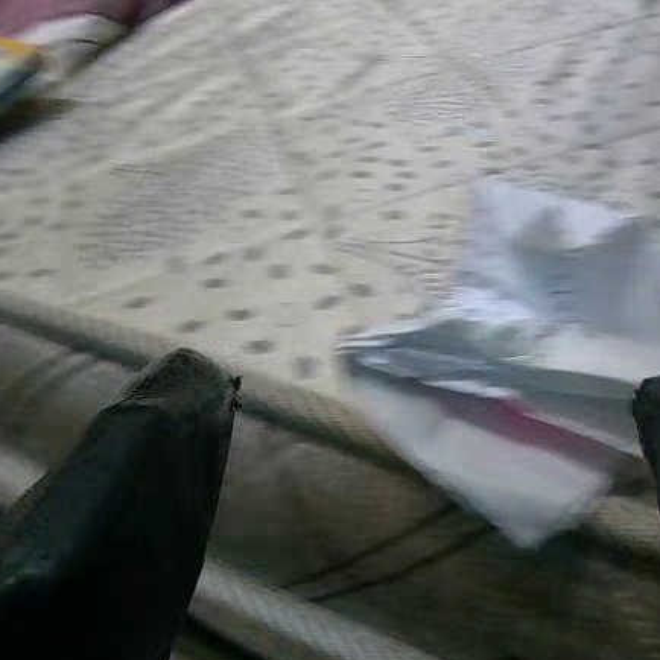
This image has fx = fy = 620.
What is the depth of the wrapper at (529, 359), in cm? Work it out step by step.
Physical size ≈ 7.2 cm
Edge pixels: (434, 483), (636, 222)
Apparent size = √((636 − 434)² + (483 − 222)²) = 330 px
Distance from the camera = focal length × physical size / apparent size = 620 × 7.2 / 330 = 13.5 cm
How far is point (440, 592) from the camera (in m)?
0.155
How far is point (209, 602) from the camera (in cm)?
20.3
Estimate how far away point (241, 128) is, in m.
0.302
